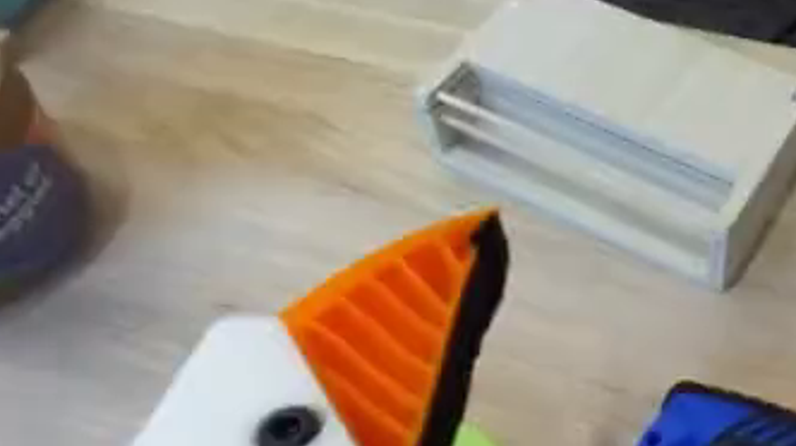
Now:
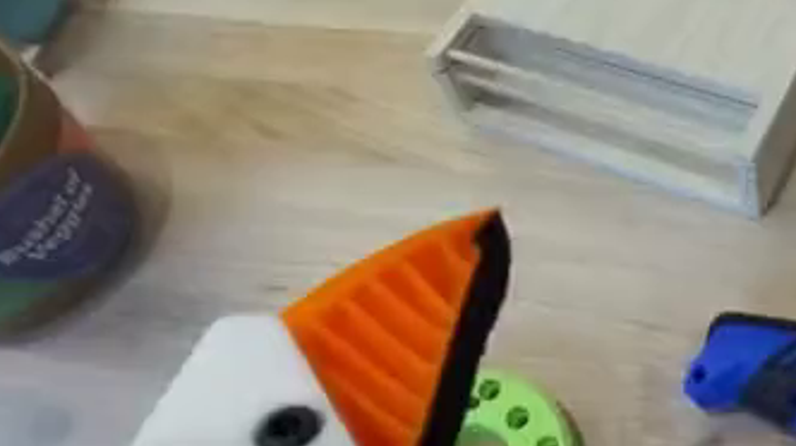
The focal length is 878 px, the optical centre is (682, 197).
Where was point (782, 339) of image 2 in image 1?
[738, 412]
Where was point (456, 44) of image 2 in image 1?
[445, 87]
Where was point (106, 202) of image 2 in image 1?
[62, 199]
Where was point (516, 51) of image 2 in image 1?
[502, 101]
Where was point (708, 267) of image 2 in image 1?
[668, 334]
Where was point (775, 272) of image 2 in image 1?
[732, 346]
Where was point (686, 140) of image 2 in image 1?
[662, 208]
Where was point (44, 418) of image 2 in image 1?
out of view
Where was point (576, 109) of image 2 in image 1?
[556, 165]
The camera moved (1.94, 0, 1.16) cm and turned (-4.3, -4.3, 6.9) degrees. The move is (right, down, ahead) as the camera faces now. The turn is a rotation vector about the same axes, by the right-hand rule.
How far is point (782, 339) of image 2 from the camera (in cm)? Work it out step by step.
Same point in image 1: (738, 412)
Lens distortion: small
Corrected for the turn = (738, 412) rotated by (4.3, 4.3, -6.9) degrees = (825, 333)
Disparity in x = 825 - 782 = 43 px
Pixels from centre = 825 - 682 = 143 px
Depth = (focal length × move right - pixels from centre × move ahead) / disparity = (878 × 1.94 - 143 × 1.16) / 43 = (1703.32 - 165.88) / 43 = 1537.44 / 43 = 35.8 cm
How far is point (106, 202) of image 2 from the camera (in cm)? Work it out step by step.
Same point in image 1: (62, 199)
Lens distortion: small
Corrected for the turn = (62, 199) rotated by (4.3, 4.3, -6.9) degrees = (157, 202)
Disparity in x = 157 - 106 = 51 px
Pixels from centre = 157 - 682 = -525 px
Depth = (focal length × move right - pixels from centre × move ahead) / disparity = (878 × 1.94 - (-525) × 1.16) / 51 = (1703.32 - (-609)) / 51 = 2312.32 / 51 = 45.3 cm
